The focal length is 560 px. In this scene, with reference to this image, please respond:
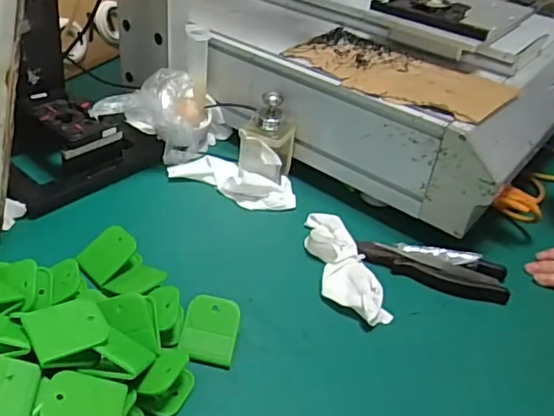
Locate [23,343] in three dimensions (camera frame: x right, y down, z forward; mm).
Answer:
(-185, 99, 399)

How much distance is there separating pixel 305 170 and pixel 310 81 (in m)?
0.121

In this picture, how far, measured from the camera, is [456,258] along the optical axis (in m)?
0.607

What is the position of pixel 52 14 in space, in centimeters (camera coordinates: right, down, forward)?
(-27.6, -23.8, 64.8)

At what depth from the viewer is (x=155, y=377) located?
1.443 feet

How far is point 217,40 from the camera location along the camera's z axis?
682 mm

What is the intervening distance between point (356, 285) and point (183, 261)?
0.173 metres

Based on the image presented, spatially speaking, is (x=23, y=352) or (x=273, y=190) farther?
(x=273, y=190)

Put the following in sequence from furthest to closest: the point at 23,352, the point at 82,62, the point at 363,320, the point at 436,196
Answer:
the point at 82,62, the point at 436,196, the point at 363,320, the point at 23,352

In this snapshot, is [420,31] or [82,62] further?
[82,62]

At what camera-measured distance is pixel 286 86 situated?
26.31 inches

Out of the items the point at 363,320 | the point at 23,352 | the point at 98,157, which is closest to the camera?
the point at 23,352

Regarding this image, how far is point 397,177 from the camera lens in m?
0.622

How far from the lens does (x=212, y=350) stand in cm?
48.3

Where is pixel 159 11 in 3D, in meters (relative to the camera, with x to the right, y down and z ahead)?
(-0.152, -0.255, 0.693)

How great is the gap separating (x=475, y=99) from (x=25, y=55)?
0.527 m

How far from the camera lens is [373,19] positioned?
2.268 ft

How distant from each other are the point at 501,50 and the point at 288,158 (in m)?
0.274

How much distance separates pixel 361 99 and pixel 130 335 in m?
0.342

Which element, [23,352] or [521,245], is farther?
[521,245]

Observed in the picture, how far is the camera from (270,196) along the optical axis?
0.670 meters

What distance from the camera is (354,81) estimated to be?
622 millimetres

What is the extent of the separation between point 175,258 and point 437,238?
292 millimetres
